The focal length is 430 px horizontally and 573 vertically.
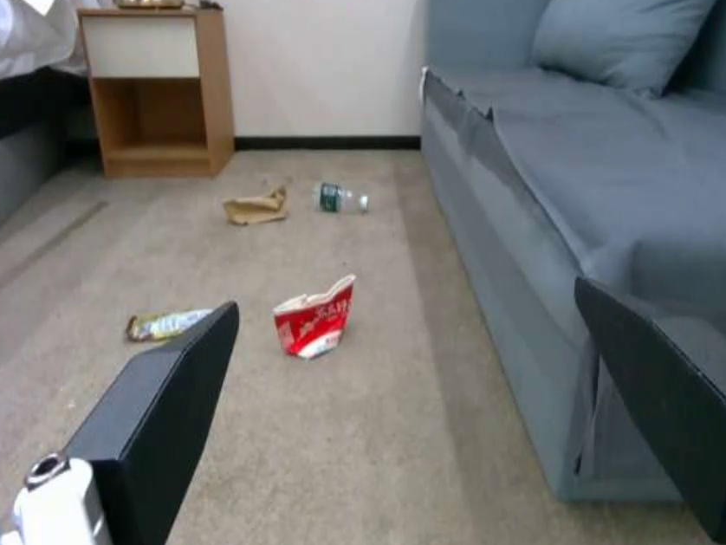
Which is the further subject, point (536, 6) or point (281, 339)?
point (536, 6)

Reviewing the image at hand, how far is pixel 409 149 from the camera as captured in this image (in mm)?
1878

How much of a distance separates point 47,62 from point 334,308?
1126mm

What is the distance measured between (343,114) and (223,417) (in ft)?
4.435

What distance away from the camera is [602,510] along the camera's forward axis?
535mm

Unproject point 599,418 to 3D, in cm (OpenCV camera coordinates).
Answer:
(23.2, 10.7, 41.4)

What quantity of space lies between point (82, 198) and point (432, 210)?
3.706 feet

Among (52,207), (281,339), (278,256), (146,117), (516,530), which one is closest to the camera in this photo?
(516,530)

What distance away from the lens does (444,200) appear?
4.068ft

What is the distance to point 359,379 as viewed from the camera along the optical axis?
0.738 metres

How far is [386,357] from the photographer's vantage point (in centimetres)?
78.3

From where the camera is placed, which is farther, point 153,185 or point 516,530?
point 153,185

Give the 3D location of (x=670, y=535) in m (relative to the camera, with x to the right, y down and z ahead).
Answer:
(0.372, 0.239, 0.509)

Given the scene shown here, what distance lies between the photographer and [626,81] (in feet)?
3.361

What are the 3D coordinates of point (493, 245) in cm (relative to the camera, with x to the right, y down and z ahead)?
(22.5, -3.5, 73.0)

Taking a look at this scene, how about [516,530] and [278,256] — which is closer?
[516,530]

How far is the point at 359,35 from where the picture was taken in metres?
1.727

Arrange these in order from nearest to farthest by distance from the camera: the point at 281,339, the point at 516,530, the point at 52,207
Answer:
the point at 516,530 < the point at 281,339 < the point at 52,207

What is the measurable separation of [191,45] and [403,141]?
89.1cm

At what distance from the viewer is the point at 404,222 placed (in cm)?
125.9

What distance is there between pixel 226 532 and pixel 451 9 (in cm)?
149.1

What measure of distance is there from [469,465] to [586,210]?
30.5cm

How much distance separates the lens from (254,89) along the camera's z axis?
1.787 metres
